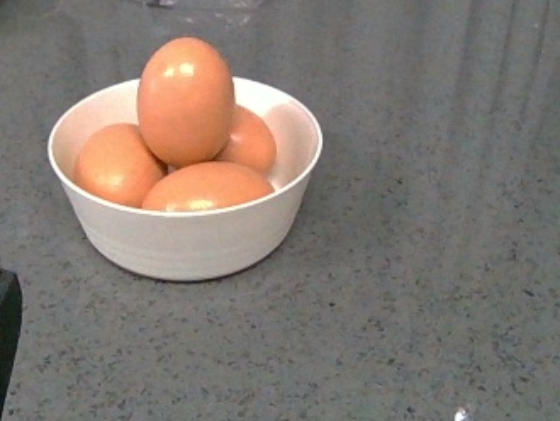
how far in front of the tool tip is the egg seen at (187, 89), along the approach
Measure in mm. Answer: Something like 175 millimeters.
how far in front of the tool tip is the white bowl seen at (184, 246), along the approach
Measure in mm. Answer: Something like 131 millimeters.
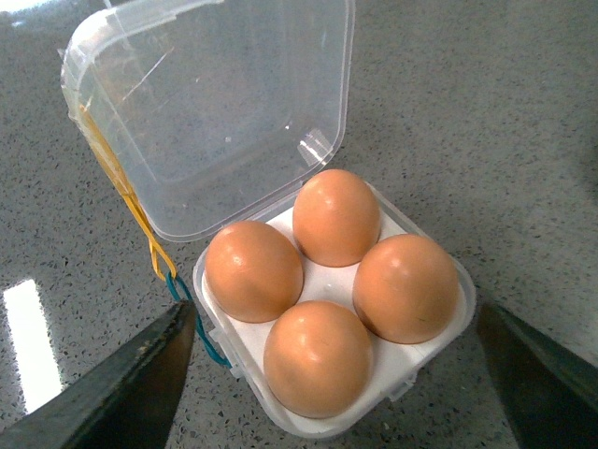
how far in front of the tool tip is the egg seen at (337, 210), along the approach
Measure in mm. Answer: Something like 70 millimeters.
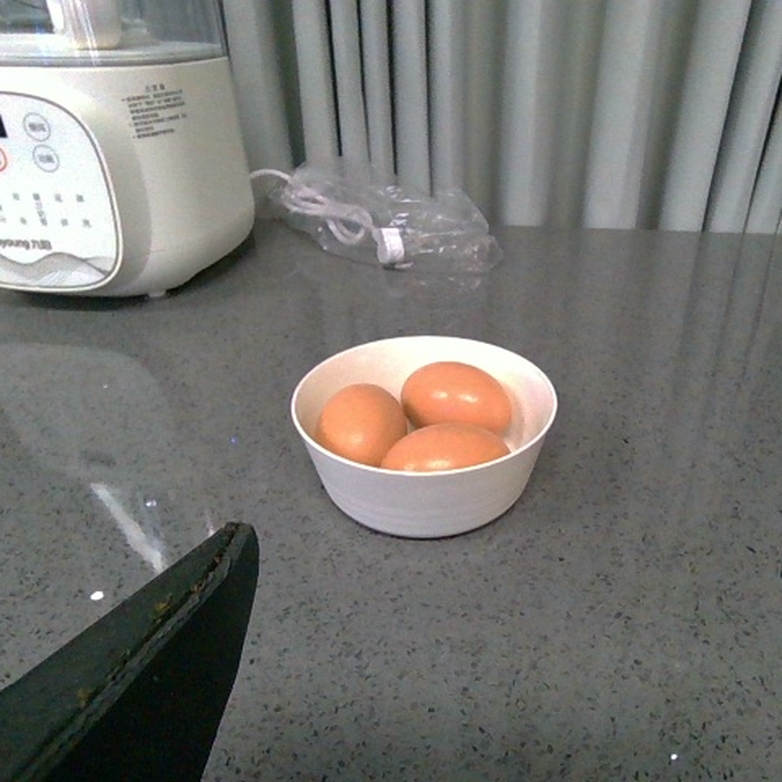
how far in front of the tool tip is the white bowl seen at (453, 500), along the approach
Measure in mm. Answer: Something like 130 millimeters.
